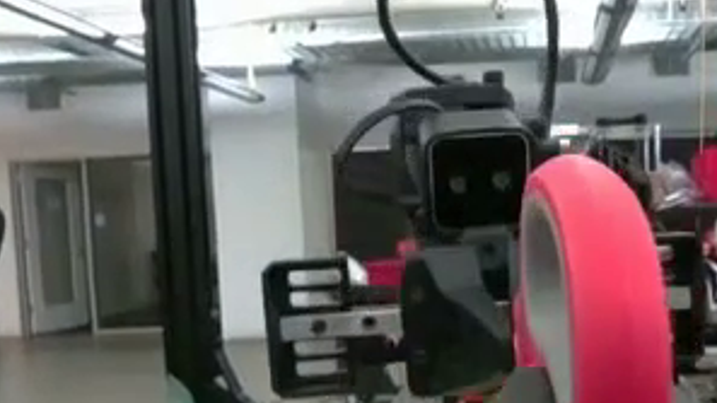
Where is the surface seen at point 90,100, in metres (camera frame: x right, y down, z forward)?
(-1.649, -0.625, 5.398)

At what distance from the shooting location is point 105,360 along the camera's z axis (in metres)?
5.317

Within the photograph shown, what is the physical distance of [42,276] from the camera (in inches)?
216.71

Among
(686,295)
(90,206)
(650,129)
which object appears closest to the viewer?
(686,295)

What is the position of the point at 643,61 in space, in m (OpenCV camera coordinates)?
(1.736, -0.860, 4.622)

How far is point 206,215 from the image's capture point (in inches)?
28.92

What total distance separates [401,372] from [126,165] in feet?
17.580

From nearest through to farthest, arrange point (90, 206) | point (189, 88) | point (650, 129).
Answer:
point (189, 88), point (650, 129), point (90, 206)

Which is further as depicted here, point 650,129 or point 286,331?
point 650,129

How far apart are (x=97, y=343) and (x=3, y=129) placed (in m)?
1.493

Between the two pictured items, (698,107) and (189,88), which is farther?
(698,107)

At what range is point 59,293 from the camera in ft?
17.993

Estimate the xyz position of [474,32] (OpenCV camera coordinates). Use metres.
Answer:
(0.738, -1.049, 4.928)

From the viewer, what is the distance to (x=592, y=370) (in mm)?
72

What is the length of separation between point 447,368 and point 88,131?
5.408 m

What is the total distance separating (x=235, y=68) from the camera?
5.000 meters

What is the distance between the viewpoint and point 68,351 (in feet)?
18.080

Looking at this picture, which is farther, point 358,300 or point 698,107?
point 698,107

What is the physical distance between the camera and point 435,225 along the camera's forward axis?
0.337 metres

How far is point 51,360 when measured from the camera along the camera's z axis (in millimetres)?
5431

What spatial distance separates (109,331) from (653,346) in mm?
5761

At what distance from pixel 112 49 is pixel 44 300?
1.733 meters

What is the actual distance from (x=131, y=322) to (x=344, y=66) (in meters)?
2.166
